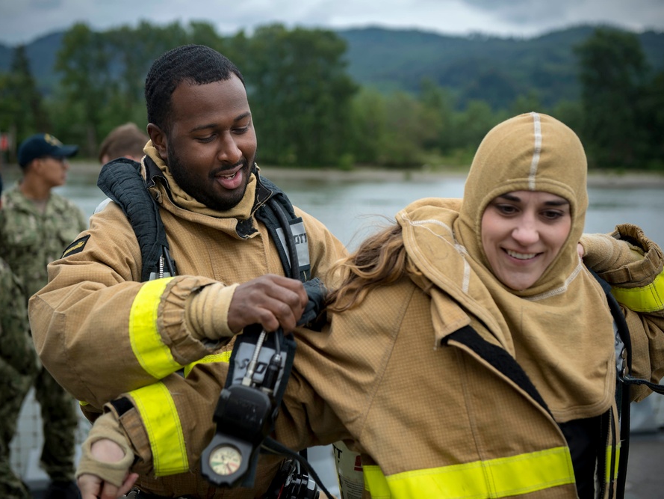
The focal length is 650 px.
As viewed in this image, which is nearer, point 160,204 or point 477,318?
point 477,318

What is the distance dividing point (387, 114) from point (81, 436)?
34.1 m

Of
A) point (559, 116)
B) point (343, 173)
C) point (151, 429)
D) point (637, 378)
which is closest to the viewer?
point (151, 429)

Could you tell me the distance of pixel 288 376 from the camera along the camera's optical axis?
1702 mm

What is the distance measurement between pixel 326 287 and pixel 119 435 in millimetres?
746

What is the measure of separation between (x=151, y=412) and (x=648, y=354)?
1.65 meters

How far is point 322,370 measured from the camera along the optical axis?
6.07ft

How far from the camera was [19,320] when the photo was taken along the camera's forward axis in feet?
13.8

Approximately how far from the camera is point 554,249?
1.85 metres

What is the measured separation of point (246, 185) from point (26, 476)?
11.6 feet

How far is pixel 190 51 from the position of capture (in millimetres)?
2173

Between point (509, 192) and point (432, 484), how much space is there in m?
0.81

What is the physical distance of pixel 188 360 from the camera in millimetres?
1630

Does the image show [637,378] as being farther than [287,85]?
No

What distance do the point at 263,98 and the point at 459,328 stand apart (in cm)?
2372

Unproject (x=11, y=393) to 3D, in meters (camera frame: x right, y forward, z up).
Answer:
(-2.17, 4.38, -0.97)

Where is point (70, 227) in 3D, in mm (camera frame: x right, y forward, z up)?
(-2094, 5194, 179)

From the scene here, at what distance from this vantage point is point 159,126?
2227mm

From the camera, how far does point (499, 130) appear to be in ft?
6.07

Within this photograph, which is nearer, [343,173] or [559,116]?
[559,116]

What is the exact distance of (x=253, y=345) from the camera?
1628 mm

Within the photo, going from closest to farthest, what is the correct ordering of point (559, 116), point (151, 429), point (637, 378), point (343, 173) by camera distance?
point (151, 429) < point (637, 378) < point (559, 116) < point (343, 173)

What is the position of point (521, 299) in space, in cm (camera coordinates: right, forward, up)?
(54, 187, -14)
